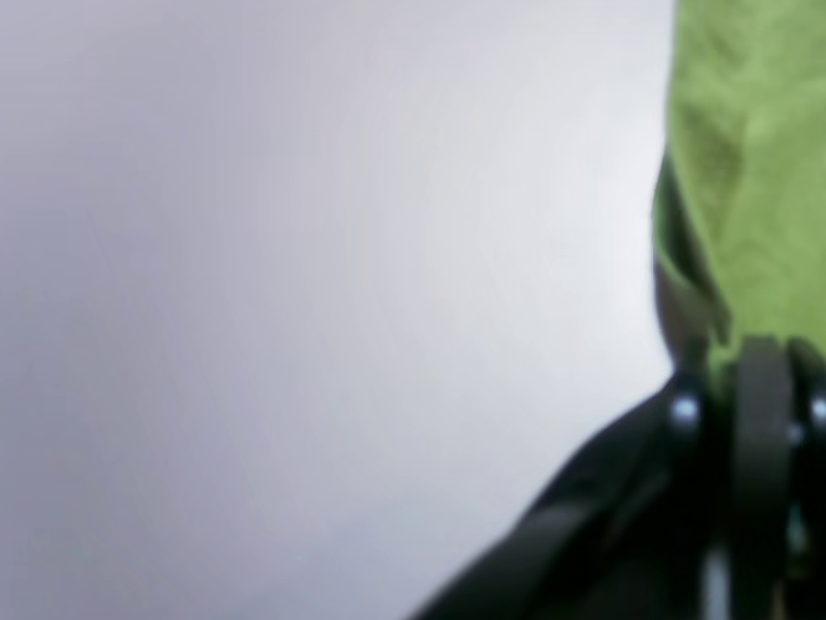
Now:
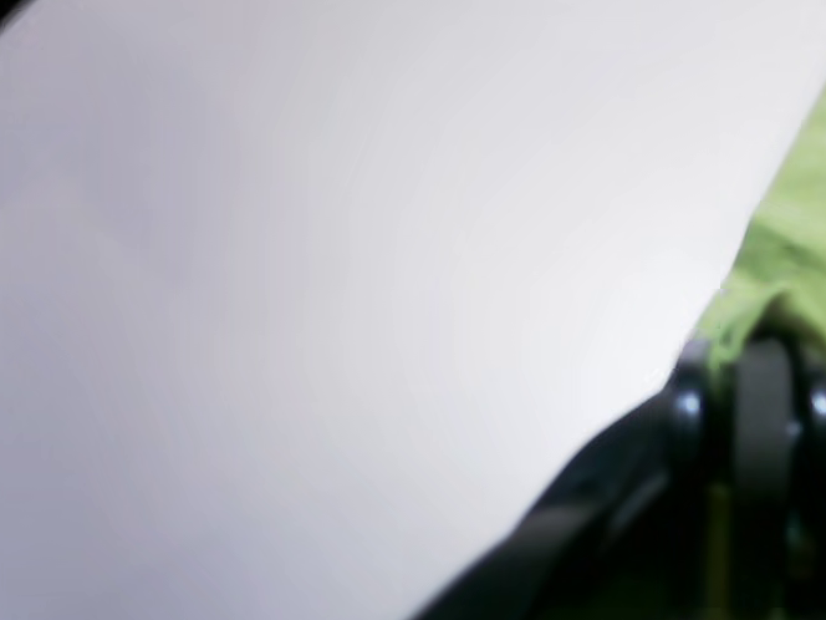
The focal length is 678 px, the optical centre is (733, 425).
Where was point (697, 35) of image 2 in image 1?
out of view
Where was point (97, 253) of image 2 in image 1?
out of view
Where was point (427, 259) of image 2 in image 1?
out of view
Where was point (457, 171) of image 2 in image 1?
out of view
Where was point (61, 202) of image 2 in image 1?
out of view
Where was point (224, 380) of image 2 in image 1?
out of view
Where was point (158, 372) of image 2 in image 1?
out of view
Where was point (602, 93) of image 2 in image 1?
out of view
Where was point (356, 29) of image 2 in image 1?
out of view
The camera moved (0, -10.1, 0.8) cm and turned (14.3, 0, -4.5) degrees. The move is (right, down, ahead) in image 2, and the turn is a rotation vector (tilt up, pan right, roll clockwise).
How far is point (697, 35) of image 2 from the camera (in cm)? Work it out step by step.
In image 1: out of view, so can't triangulate
Estimated depth: about 26.3 cm
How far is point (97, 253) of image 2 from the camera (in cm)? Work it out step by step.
In image 1: out of view, so can't triangulate
Estimated depth: about 19.7 cm
